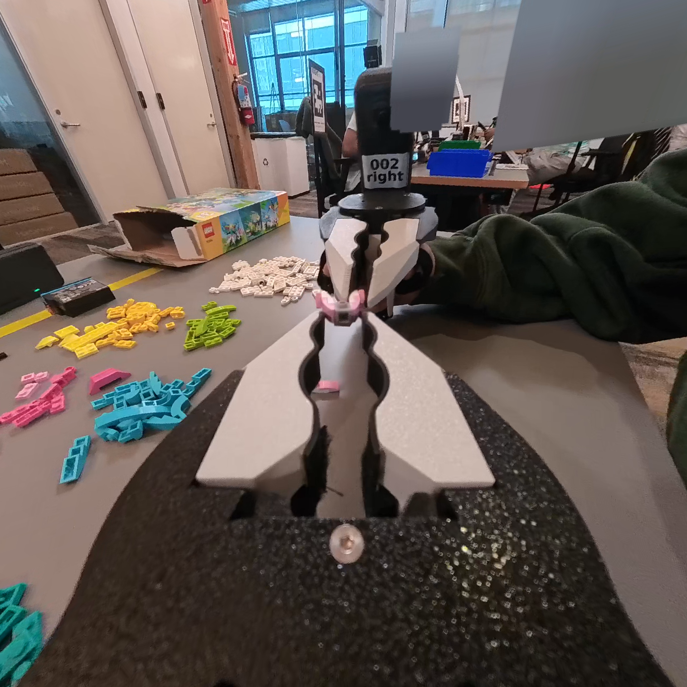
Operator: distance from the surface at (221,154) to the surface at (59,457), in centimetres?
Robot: 549.4 centimetres
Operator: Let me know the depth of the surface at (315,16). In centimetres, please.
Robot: 431.6 centimetres
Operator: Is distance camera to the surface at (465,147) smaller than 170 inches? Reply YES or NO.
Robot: YES
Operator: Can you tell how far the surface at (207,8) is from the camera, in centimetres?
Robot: 251.2 centimetres
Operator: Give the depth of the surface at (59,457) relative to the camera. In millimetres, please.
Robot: 191 millimetres
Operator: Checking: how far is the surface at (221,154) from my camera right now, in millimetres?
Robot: 4463 millimetres
